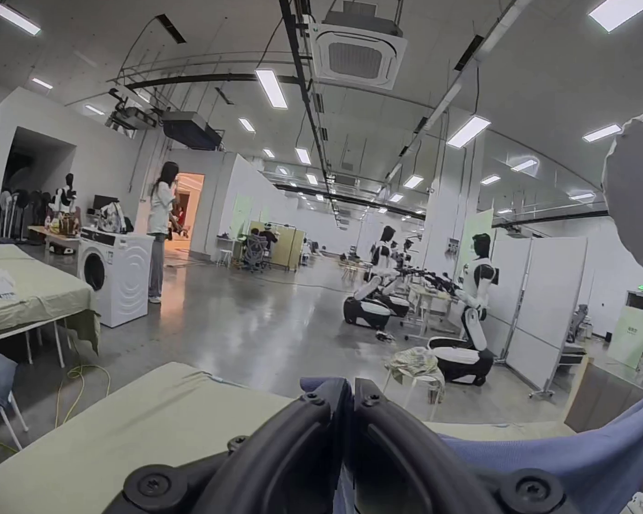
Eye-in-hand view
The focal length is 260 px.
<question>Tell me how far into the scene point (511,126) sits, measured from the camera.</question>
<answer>Roughly 5.0 meters.</answer>
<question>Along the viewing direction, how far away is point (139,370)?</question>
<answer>Roughly 1.5 meters.</answer>
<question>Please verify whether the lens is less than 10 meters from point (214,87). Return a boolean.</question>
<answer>True</answer>
